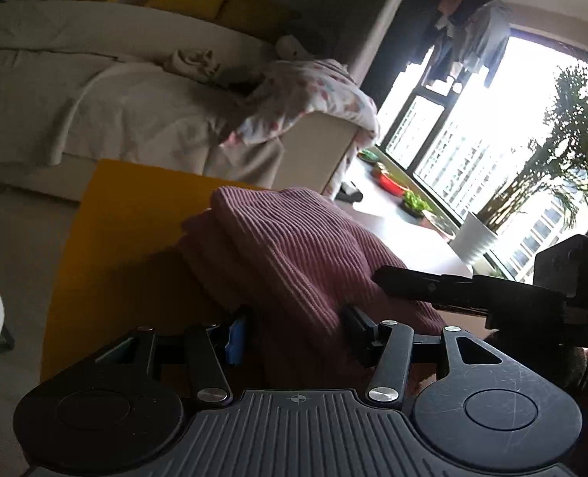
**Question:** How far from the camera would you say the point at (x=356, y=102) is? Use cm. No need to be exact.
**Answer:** 78

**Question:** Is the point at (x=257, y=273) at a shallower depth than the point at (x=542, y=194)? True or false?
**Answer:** True

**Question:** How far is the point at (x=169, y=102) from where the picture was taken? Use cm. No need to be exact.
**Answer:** 74

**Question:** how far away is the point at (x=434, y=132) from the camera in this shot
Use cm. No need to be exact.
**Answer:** 273

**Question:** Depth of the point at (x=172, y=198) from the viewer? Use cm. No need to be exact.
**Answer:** 25

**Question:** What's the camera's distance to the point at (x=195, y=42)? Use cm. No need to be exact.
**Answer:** 106

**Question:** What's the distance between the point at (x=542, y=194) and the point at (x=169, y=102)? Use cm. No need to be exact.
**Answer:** 232

